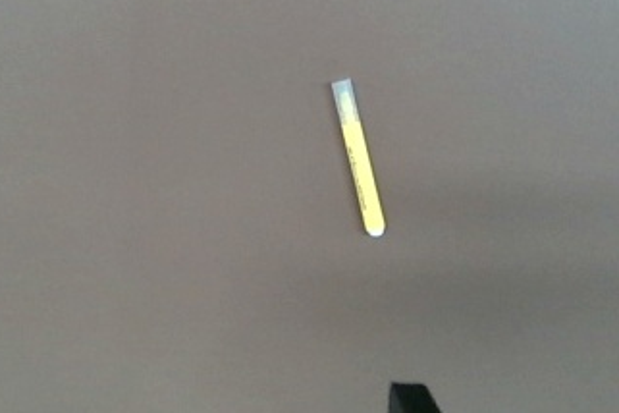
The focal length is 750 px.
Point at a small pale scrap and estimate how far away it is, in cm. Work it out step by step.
Pixel: (346, 99)
Endpoints: (340, 82), (377, 236)
Apparent size = sqrt((377 - 340)^2 + (236 - 82)^2) = 158 px
True size: about 13.4 cm
Depth = focal length * true size / apparent size = 750 * 13.4 / 158 = 63.6 cm
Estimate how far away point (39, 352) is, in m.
0.63
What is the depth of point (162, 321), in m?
0.63
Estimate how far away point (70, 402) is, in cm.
64.1
